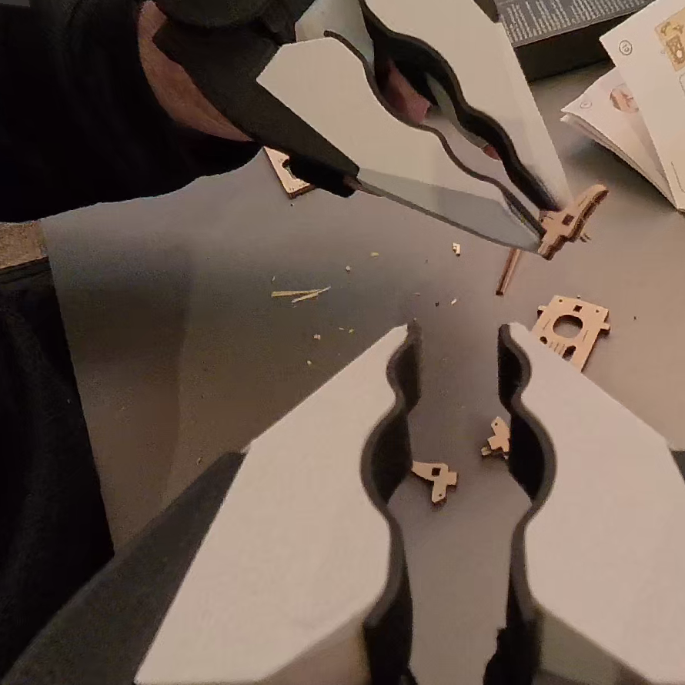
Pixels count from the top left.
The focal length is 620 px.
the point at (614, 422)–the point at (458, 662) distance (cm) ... 14.2
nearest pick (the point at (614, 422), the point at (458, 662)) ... point at (614, 422)
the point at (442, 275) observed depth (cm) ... 31.3
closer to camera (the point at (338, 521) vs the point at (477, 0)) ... point at (338, 521)
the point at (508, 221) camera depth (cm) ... 18.7
